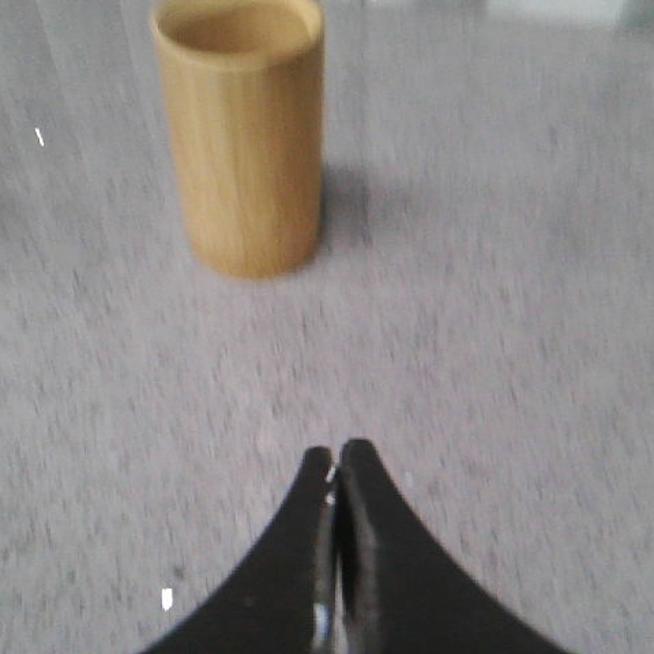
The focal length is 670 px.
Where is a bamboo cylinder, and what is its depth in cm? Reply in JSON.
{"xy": [240, 61], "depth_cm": 28.8}
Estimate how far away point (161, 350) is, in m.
0.346
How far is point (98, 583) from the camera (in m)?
0.265
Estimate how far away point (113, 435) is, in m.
0.311
